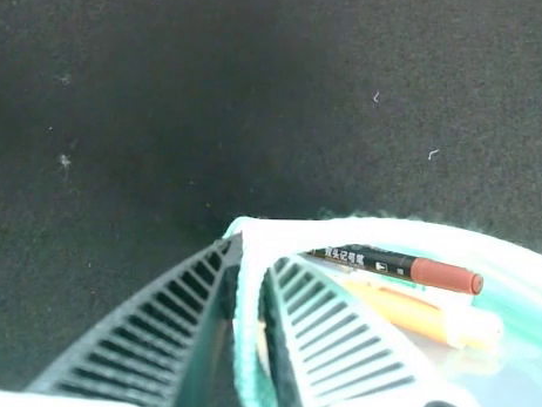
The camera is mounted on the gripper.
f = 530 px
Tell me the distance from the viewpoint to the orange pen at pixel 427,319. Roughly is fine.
15 cm
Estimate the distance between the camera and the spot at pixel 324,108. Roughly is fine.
25 cm
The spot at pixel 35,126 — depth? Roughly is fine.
24 cm
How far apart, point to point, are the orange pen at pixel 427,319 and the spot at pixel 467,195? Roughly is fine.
13 cm
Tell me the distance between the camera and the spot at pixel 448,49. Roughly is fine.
26 cm
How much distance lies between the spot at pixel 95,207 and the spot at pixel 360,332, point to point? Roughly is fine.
17 cm
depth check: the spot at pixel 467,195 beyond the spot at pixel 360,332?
yes
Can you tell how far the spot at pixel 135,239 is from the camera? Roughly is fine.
24 cm
